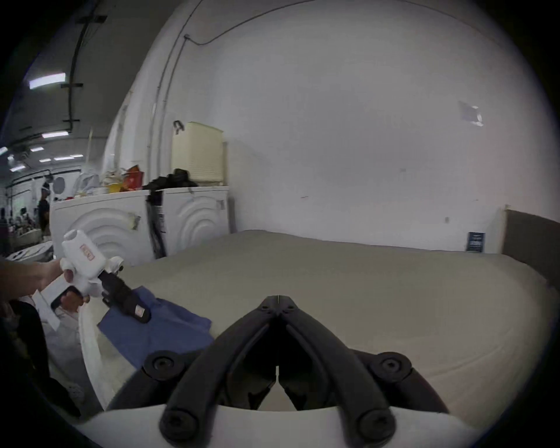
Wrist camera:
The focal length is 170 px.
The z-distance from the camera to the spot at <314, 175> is 41.0 inches.
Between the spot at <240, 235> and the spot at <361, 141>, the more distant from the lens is the spot at <240, 235>.
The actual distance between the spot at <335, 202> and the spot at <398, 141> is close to 22.8 inches.
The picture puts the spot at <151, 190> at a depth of 30.0 inches.
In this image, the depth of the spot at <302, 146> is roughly 41.1 inches.
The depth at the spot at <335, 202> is 39.9 inches.
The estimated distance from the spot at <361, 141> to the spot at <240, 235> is 40.1 inches.
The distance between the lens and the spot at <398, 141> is 29.7 inches.
